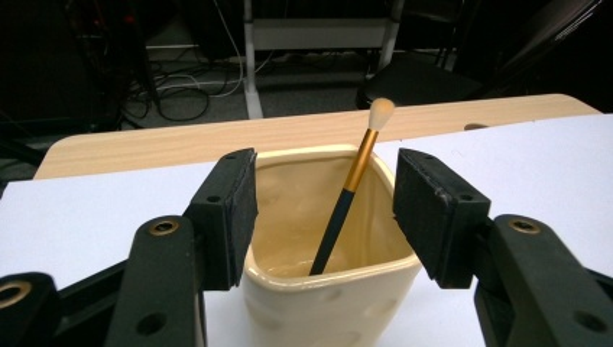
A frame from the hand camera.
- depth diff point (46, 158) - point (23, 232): 9 cm
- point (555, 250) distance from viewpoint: 6 cm
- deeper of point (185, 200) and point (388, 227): point (185, 200)
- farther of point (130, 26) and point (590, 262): point (130, 26)
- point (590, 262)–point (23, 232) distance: 47 cm
